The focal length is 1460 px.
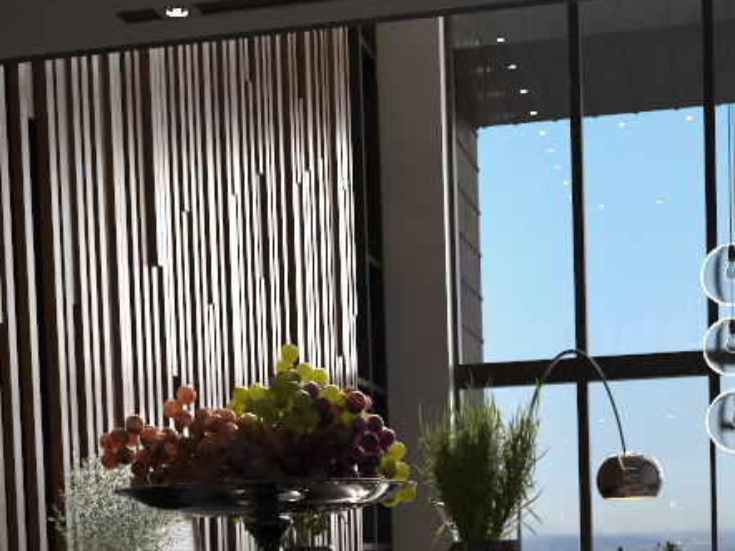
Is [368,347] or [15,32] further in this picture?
[368,347]

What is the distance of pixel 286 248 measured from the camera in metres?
7.26

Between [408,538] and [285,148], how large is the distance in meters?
3.26

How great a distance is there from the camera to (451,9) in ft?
13.2

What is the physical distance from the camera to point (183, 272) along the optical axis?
5875mm

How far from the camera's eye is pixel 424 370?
9801mm

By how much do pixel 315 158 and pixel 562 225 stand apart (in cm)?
265

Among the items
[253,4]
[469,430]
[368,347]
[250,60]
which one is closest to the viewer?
[469,430]

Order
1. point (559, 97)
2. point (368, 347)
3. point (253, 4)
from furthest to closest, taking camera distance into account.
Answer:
point (559, 97) → point (368, 347) → point (253, 4)

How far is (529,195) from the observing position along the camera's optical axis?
10.1 meters

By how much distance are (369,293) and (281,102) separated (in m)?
2.74

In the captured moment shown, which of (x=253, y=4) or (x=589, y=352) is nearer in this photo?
(x=253, y=4)

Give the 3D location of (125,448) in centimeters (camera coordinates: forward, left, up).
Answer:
(171, 28, -20)

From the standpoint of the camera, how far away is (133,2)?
12.9 ft

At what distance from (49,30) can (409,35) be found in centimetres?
628

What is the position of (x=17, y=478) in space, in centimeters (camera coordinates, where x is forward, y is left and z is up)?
(430, 103, -59)

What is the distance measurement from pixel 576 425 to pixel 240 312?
12.7 feet

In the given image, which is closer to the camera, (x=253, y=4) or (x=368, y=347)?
(x=253, y=4)

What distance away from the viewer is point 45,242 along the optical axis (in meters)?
4.72

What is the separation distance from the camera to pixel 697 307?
31.8 feet

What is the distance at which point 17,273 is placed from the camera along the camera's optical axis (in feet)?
14.9

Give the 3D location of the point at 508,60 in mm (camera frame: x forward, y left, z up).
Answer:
(10304, -941, 1376)

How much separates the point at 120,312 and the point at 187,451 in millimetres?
3551
